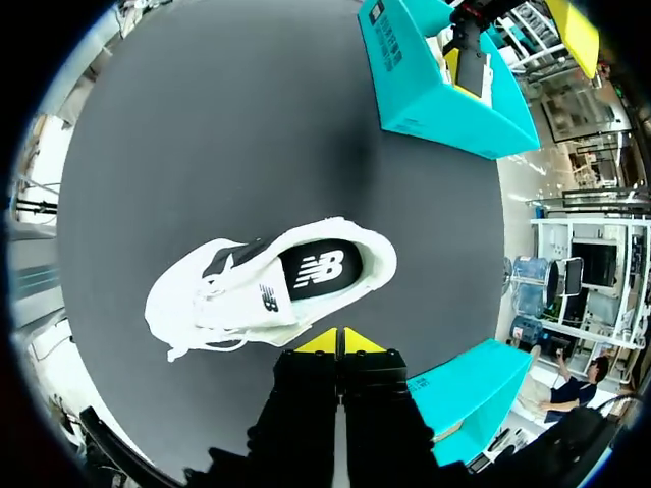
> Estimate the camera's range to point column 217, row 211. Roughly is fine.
0.24 m
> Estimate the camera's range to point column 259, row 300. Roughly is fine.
0.16 m
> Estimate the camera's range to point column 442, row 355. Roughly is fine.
0.33 m
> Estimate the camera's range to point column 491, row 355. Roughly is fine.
0.30 m
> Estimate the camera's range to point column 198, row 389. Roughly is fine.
0.23 m
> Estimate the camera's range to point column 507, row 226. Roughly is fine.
1.48 m
